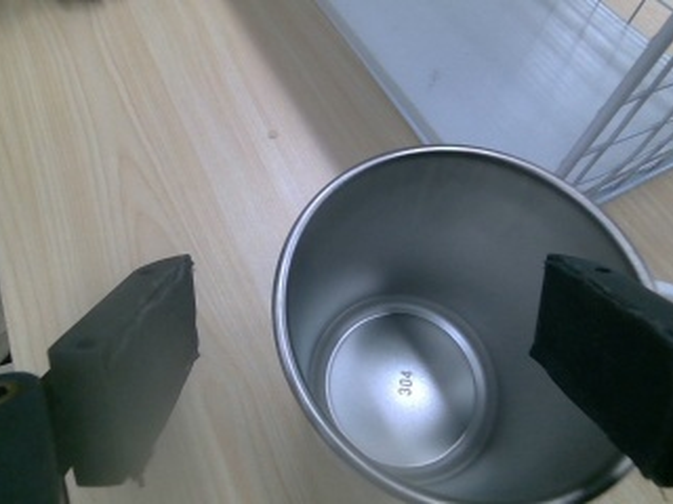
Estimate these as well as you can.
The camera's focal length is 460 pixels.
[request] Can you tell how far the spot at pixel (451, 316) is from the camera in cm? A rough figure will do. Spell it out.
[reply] Nineteen centimetres.
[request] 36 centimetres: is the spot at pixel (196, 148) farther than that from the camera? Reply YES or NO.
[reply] NO.
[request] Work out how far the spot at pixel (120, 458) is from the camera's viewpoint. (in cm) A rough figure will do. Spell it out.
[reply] Seven centimetres.
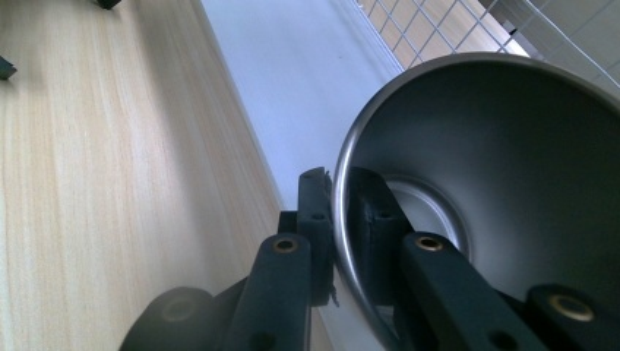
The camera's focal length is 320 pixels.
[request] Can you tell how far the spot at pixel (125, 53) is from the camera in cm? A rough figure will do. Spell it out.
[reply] Twenty-three centimetres.
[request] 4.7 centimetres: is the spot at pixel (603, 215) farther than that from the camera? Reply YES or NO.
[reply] YES.
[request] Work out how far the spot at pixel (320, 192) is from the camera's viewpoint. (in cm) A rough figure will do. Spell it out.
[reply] Ten centimetres.
